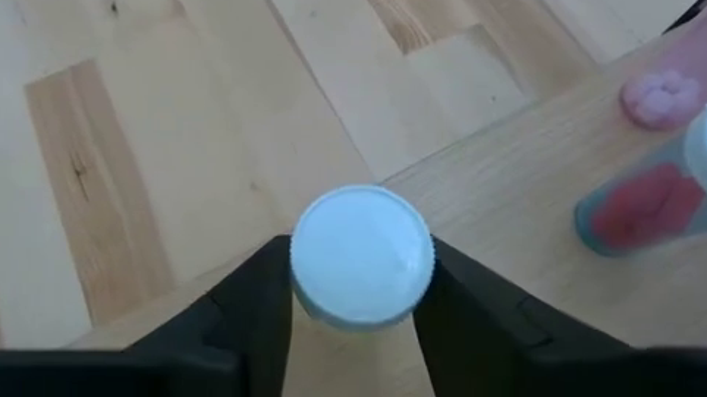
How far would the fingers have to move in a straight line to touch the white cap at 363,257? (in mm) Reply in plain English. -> Around 20 millimeters to the white cap at 363,257.
